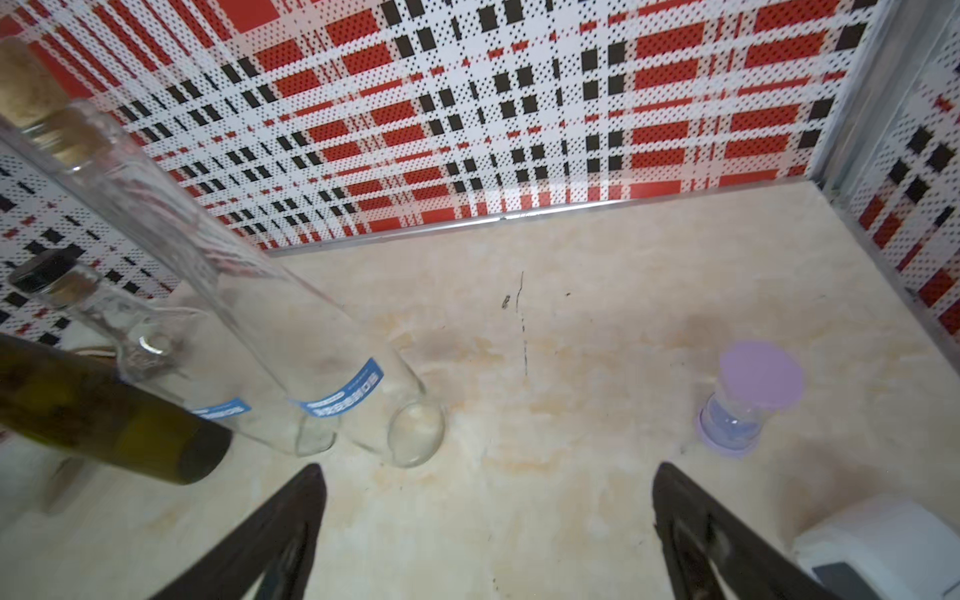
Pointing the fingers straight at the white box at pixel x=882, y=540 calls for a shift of 20.6 centimetres right and 9.6 centimetres down.
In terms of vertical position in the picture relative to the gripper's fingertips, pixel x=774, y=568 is further down.
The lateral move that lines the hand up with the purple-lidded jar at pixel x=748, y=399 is 16.6 centimetres right.
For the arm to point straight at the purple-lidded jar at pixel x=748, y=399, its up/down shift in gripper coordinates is 6.2 centimetres down.
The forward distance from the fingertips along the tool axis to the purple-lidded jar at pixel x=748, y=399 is 10.1 centimetres.
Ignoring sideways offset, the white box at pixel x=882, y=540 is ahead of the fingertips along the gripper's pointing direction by 4.2 centimetres.
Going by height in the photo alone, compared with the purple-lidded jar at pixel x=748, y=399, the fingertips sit lower.
